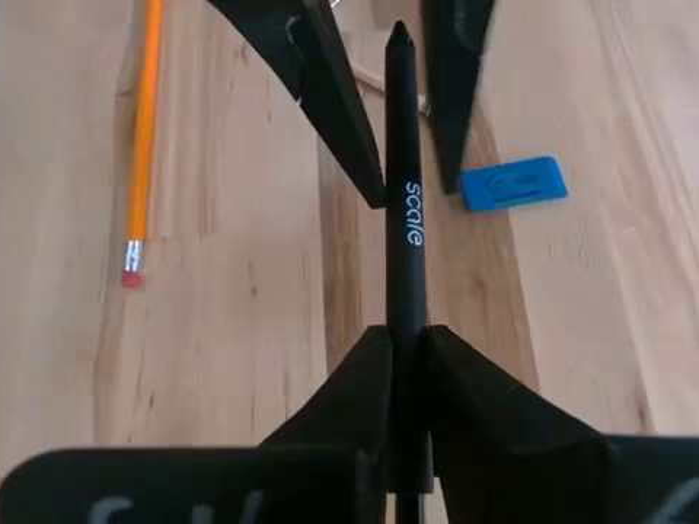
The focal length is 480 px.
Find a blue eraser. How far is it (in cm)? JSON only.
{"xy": [503, 187], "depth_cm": 21.6}
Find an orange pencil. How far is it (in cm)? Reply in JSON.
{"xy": [143, 147], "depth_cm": 22.7}
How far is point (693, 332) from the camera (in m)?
0.201
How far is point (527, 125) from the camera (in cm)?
23.4
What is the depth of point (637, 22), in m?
0.253
